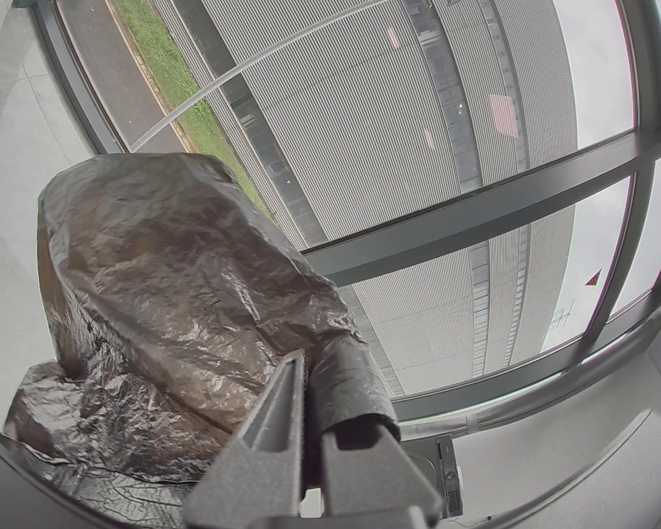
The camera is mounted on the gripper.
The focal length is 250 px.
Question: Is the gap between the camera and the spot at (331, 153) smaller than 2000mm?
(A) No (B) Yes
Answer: B

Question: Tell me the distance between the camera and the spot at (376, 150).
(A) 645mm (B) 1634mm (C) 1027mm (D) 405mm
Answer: A

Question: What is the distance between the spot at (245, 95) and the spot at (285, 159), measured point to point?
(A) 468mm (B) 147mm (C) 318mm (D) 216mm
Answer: D

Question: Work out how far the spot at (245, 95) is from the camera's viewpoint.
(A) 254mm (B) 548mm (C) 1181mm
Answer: B

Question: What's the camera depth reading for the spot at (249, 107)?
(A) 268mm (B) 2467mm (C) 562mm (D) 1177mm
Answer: C

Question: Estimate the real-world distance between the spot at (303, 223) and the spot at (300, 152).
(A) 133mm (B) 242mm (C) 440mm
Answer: B

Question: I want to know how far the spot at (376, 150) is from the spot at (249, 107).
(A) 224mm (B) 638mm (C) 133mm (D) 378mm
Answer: D

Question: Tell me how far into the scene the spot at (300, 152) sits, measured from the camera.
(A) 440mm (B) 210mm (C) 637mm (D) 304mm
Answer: C

